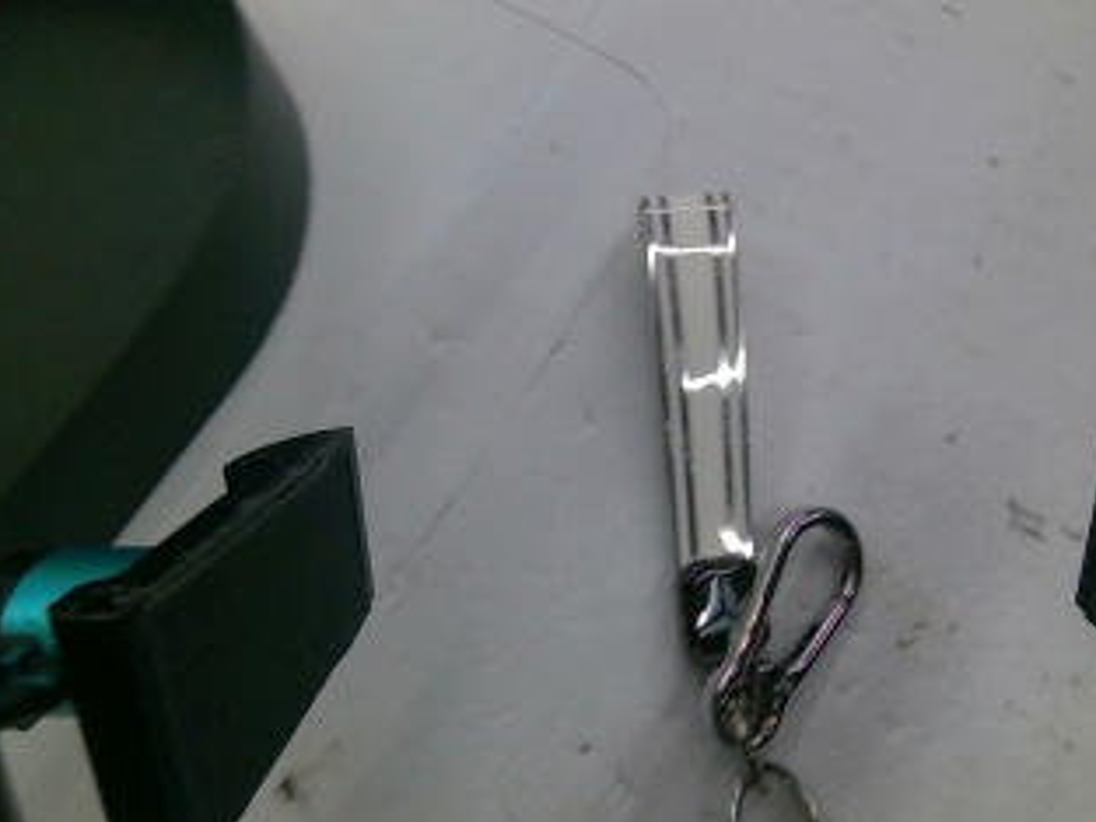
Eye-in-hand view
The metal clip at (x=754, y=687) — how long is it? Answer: 1.8 inches
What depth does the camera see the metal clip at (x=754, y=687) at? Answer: 5.2 inches
